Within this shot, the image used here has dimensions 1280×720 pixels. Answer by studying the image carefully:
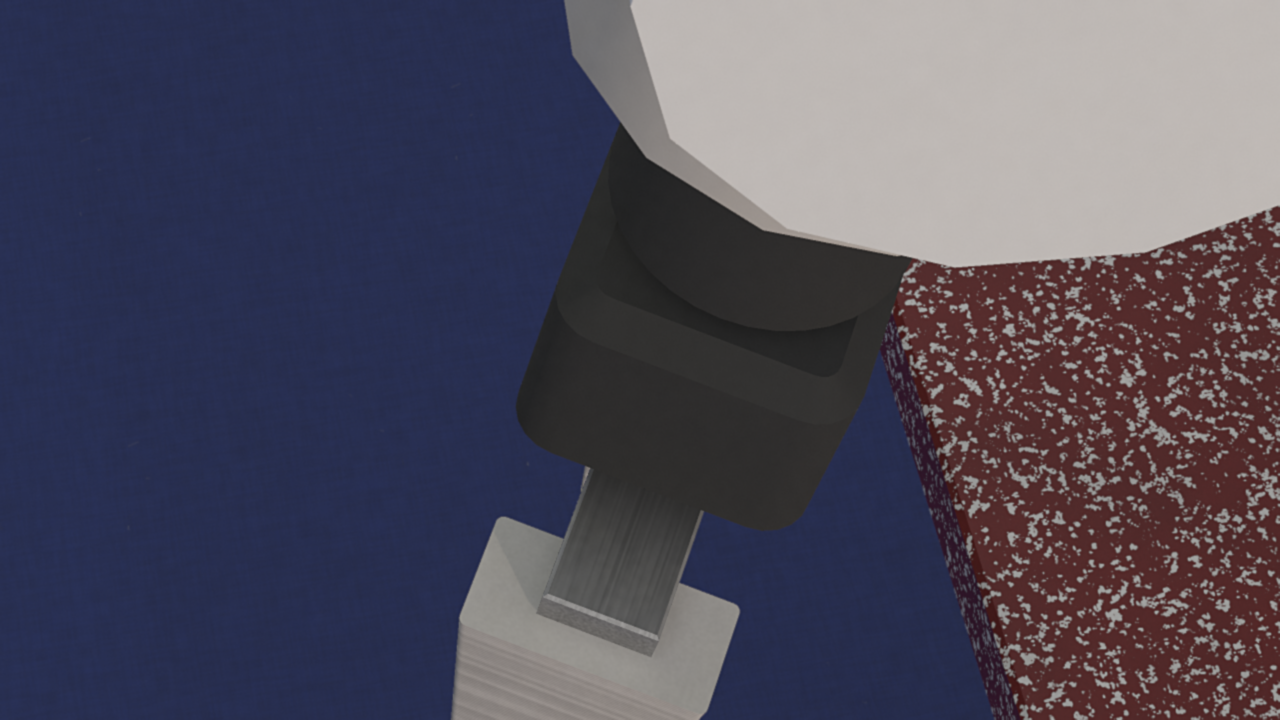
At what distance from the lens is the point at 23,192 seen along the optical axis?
1941 millimetres

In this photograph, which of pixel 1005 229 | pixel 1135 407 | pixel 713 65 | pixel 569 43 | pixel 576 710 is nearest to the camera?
pixel 713 65

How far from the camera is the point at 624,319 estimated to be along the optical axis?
1.506ft

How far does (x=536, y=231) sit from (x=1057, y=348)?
0.97 meters

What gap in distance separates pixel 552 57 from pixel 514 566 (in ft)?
5.04

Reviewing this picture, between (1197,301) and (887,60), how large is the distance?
654 millimetres

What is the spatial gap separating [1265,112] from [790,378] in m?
0.11

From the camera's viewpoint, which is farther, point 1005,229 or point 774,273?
point 774,273

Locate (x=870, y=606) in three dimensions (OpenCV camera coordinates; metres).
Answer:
(0.118, 0.126, 1.797)

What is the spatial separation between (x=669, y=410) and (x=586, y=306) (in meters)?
0.02

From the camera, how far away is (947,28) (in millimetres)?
349

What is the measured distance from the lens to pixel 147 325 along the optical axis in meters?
1.89

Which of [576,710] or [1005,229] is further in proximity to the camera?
[576,710]

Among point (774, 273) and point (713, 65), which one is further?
point (774, 273)

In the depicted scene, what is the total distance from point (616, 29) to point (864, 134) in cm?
5.6

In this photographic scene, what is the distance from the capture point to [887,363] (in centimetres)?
100.7

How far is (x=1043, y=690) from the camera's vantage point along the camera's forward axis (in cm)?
91.6

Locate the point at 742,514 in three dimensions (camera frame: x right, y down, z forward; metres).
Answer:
(0.014, 0.021, 0.483)

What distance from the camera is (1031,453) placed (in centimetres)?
96.0

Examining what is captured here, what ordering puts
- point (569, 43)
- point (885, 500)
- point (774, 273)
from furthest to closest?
point (569, 43), point (885, 500), point (774, 273)

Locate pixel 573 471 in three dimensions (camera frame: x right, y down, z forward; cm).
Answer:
(-3.5, 5.9, 184.2)

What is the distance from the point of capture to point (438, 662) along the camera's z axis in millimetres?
1772

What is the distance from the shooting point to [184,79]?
1.99 m
